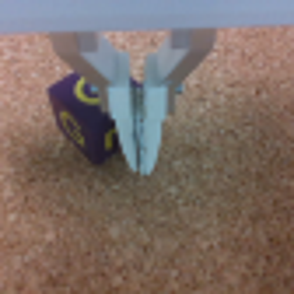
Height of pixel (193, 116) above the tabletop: 0 millimetres
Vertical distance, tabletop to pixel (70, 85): 38 millimetres
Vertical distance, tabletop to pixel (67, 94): 38 millimetres
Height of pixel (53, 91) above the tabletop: 37 millimetres
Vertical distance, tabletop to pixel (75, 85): 38 millimetres
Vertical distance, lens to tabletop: 173 millimetres
